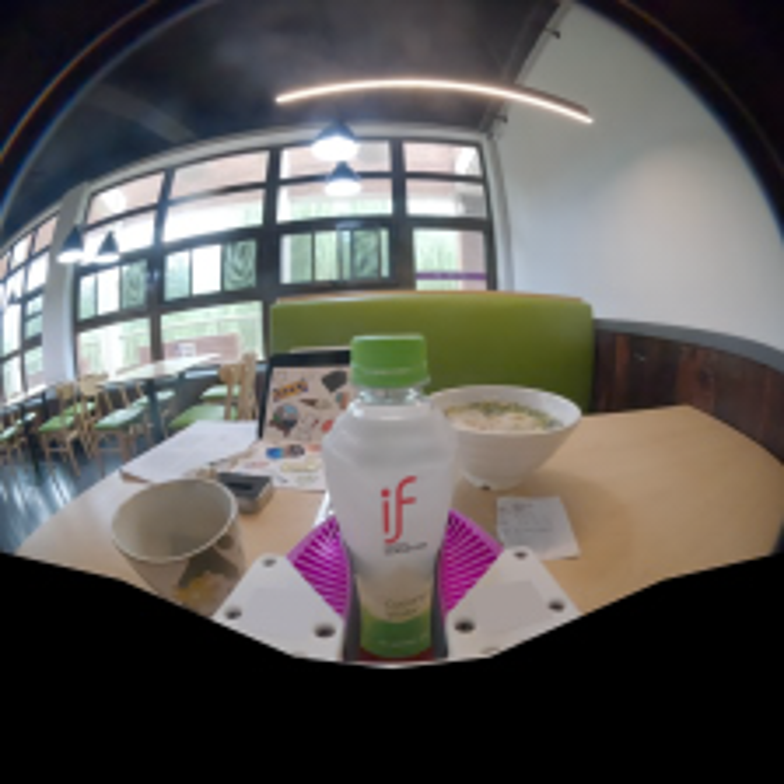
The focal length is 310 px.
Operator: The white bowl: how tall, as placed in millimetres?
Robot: It stands 91 mm high.
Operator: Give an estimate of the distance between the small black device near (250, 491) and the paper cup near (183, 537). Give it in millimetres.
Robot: That's roughly 127 mm.
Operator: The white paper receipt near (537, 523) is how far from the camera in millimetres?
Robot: Roughly 268 mm.
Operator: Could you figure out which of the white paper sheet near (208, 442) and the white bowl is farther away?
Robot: The farther one is the white paper sheet.
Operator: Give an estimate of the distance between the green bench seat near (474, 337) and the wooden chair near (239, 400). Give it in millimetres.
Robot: I get 1620 mm.
